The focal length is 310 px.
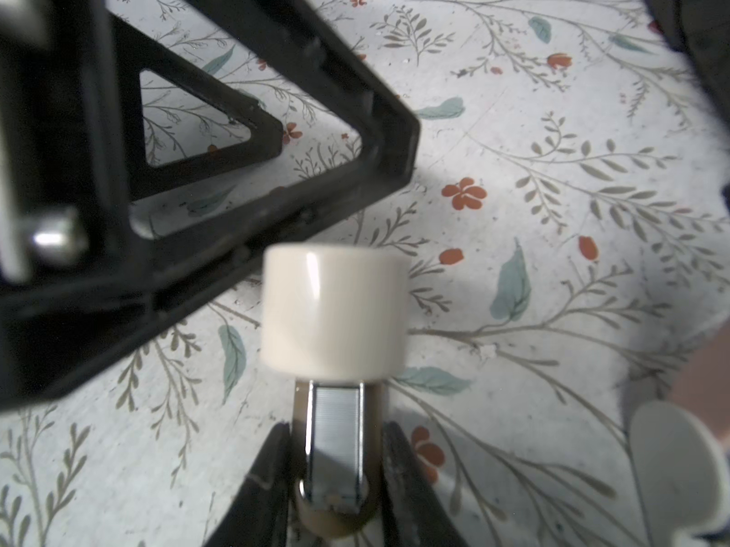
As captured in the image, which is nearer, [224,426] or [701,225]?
[224,426]

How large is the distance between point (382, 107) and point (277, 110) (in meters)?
0.12

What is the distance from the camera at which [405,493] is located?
0.218 ft

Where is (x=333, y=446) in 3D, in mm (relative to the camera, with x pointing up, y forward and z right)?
(-40, 76, -8)

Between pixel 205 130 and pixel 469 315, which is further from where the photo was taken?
pixel 205 130

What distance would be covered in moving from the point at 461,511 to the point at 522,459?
0.90 inches

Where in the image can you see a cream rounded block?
[335, 317]

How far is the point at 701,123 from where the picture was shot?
14.2 centimetres

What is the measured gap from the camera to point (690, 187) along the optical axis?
0.13 m

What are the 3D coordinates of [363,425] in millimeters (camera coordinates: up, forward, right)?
(-36, 78, -1)

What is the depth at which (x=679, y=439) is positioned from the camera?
83 mm

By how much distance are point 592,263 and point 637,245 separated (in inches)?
0.70

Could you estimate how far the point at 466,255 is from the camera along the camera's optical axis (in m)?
0.12

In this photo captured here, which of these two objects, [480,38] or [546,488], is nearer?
[546,488]

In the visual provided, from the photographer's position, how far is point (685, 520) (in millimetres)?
81

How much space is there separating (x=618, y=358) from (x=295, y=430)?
0.10 meters

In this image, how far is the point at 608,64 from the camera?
6.32 inches

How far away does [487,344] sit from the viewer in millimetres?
111
